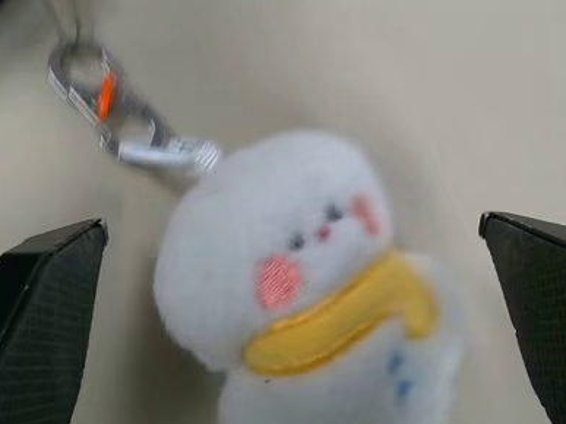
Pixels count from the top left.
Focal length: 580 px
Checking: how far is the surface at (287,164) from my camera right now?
About 106 mm
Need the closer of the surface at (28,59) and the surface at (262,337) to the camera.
The surface at (262,337)
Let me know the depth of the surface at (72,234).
About 89 mm
